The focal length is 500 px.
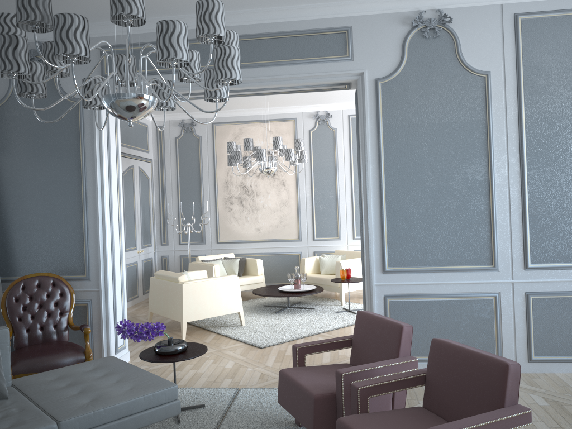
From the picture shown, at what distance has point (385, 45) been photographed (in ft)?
12.0

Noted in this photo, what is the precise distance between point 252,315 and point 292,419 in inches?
113

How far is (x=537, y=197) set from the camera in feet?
11.6

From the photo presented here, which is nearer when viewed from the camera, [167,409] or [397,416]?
[397,416]

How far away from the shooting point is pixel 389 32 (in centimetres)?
366

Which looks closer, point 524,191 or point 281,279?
point 524,191

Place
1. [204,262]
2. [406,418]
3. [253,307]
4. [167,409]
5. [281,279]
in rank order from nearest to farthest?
[406,418] → [167,409] → [253,307] → [204,262] → [281,279]

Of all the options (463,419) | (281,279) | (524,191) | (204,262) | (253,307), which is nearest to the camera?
(463,419)

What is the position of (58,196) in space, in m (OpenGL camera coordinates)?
(-1.82, 0.07, -3.96)

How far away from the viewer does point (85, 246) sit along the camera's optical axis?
3916 millimetres

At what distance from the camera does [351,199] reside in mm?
7304

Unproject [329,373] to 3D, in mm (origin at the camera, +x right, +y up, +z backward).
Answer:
(237, -908, -2674)

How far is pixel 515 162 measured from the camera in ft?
11.7

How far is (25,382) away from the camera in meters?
2.66

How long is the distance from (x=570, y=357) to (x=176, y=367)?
116 inches

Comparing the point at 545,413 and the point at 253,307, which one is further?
the point at 253,307

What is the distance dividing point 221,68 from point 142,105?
36cm

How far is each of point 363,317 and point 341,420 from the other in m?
0.87

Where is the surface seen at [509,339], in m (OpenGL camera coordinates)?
(1.61, -0.96, -3.56)

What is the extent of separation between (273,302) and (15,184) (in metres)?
3.53

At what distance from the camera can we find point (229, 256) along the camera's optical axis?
715cm

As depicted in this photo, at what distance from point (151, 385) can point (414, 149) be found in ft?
7.80

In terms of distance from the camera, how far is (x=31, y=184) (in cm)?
398
